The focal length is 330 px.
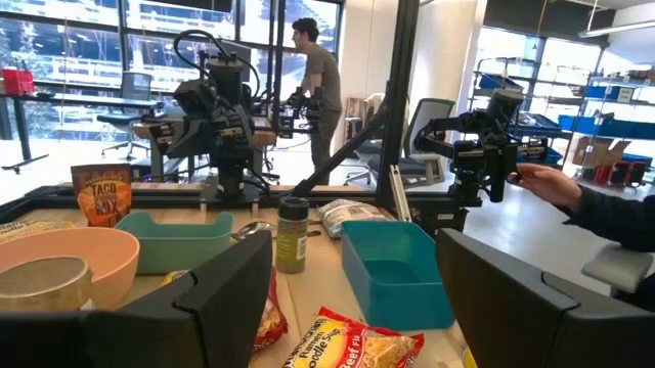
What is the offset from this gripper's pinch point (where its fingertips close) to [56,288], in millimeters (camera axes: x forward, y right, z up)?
(123, -204, -53)

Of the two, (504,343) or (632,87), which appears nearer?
(504,343)

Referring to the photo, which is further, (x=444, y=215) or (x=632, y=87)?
(x=632, y=87)

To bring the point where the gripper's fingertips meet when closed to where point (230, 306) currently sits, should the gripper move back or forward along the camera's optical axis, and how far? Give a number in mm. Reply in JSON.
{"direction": "back", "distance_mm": 38}

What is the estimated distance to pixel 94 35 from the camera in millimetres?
3521

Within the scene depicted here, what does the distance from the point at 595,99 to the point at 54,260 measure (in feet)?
19.82

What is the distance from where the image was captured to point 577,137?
180.16 inches

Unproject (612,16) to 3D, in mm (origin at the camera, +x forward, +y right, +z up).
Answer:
(4449, 3829, 2312)

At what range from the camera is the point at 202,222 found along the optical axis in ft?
2.10

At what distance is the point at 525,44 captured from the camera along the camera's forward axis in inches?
177.85

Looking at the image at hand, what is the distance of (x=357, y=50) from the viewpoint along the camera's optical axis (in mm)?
4372

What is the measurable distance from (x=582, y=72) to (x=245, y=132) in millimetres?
5674

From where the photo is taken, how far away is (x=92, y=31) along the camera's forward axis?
3510 millimetres

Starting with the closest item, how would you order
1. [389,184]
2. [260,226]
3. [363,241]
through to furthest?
[363,241] < [260,226] < [389,184]

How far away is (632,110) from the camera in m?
4.52

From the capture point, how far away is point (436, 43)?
396.9 centimetres

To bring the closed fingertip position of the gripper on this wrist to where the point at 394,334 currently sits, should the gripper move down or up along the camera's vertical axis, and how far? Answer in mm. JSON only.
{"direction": "down", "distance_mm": 127}

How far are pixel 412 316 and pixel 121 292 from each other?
317 millimetres

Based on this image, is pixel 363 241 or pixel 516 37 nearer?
pixel 363 241

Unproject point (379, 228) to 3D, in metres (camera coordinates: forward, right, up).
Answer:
(0.532, 0.079, -0.066)

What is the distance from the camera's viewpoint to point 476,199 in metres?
0.87

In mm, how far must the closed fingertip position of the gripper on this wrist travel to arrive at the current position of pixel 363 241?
429

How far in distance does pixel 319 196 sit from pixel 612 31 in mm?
5677

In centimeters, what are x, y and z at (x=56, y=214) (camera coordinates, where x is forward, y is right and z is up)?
(61.6, -51.2, -5.0)

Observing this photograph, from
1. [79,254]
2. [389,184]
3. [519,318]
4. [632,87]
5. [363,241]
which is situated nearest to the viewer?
[519,318]

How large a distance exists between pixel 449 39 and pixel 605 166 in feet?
9.21

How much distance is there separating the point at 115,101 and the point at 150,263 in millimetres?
3917
